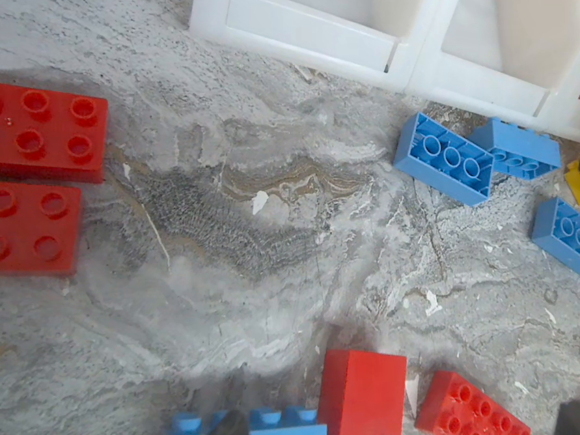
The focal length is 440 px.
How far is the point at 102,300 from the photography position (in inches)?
8.70

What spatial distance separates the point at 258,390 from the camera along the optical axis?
9.04 inches

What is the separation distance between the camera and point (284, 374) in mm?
234

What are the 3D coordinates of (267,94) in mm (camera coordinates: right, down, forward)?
(-11, -67, 261)

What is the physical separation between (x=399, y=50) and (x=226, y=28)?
0.09 metres

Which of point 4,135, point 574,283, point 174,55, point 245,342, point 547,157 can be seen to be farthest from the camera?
point 574,283

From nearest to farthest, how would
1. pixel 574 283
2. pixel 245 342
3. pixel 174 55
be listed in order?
pixel 245 342 < pixel 174 55 < pixel 574 283

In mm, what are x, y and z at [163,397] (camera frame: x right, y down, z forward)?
(-51, 72, 219)

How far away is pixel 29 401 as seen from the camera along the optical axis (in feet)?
0.68

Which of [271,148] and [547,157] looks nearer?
[271,148]

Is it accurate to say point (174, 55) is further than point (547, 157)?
No

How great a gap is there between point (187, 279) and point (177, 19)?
5.17 inches

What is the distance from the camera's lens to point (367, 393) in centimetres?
21.1

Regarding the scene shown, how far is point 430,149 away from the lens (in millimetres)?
268

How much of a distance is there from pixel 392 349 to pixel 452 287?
0.06m

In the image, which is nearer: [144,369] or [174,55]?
[144,369]

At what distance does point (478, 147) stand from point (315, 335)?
5.95 inches

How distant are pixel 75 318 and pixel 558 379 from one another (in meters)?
0.29

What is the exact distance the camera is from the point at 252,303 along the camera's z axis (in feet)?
0.78

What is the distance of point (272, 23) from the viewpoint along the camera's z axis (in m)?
0.23

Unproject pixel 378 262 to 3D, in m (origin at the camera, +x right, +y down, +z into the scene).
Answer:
(0.054, 0.025, 0.260)

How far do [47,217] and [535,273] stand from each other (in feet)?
0.94

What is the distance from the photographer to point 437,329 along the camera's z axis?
26.1 centimetres
